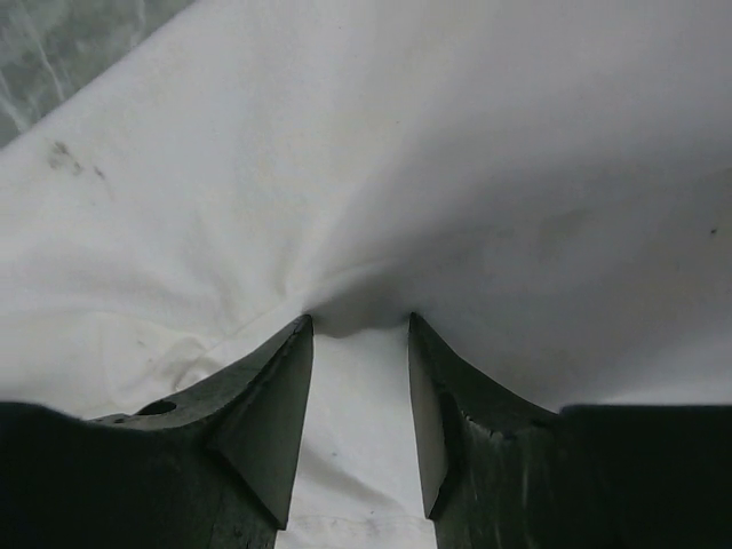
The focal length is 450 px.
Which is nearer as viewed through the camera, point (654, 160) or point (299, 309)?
point (654, 160)

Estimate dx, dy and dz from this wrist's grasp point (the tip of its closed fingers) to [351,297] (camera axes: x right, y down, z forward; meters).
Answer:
(-0.003, -0.010, 0.004)

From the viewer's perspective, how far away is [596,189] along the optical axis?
0.115 meters

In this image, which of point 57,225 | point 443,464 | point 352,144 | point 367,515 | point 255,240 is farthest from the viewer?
point 367,515

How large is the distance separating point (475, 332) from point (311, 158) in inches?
2.99

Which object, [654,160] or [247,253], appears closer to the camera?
[654,160]

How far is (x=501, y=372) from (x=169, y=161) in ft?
0.438

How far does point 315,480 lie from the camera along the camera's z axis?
0.213 meters

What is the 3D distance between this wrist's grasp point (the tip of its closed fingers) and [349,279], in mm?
16

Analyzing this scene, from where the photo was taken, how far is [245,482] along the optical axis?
0.075 m

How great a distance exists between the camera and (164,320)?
0.184 m

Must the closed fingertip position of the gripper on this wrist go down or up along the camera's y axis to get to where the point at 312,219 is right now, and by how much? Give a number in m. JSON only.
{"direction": "up", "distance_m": 0.036}

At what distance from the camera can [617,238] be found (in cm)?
11.9

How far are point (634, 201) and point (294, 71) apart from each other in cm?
9.7

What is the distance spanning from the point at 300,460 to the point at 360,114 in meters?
0.160

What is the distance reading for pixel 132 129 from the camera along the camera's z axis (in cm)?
15.2

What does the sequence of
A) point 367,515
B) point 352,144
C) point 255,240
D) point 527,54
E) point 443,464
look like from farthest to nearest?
point 367,515, point 255,240, point 352,144, point 527,54, point 443,464

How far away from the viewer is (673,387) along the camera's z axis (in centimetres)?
13.4

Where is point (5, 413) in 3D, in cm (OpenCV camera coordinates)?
(-2.8, 1.1, 3.4)

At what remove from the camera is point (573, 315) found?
0.438ft

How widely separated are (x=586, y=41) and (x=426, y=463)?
10.3cm

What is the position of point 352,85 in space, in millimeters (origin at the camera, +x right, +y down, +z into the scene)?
(-6, -51, 122)

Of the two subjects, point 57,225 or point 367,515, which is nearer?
point 57,225

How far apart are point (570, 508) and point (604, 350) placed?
0.117 m

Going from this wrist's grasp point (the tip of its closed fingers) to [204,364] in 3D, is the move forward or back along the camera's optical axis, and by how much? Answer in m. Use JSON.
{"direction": "forward", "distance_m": 0.038}

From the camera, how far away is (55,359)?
0.230m

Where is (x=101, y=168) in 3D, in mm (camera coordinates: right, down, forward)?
(-101, -38, 164)
